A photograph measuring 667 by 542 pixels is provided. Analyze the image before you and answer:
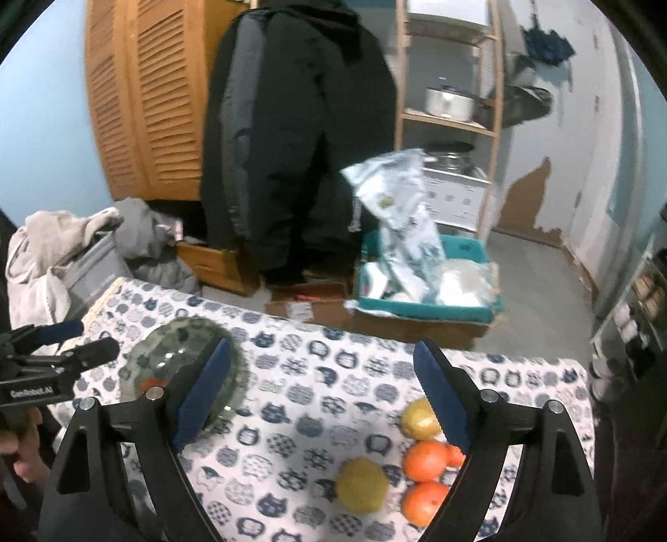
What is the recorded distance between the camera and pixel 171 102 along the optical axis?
57.7 cm

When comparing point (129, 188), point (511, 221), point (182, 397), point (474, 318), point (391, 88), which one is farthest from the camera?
point (511, 221)

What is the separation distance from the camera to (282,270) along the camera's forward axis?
3.150ft

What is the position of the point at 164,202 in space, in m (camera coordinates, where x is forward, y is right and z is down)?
(0.949, -0.732, -0.302)

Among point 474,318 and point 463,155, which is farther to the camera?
point 463,155

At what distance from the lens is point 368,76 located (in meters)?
0.623

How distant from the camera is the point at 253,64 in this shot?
0.462 m

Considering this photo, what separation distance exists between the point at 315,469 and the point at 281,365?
7.03 inches

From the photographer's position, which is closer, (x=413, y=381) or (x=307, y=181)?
(x=413, y=381)

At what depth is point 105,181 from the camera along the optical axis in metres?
0.865

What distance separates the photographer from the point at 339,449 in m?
0.310

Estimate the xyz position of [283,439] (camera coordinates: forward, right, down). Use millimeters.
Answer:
(309, -68, 235)

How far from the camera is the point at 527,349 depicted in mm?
820

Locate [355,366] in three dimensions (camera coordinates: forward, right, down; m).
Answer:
(0.415, 0.037, 0.158)

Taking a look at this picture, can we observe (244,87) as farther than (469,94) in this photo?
No

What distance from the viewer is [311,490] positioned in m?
0.259

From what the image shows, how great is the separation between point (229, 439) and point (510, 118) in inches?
41.15

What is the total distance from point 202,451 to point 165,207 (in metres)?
1.023

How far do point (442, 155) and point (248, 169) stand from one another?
0.594m

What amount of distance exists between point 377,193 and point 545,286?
1.232 meters

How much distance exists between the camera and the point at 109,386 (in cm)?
34.5

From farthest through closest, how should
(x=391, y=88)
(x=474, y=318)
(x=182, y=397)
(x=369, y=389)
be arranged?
(x=391, y=88)
(x=474, y=318)
(x=369, y=389)
(x=182, y=397)

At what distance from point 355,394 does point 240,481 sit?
22.0cm
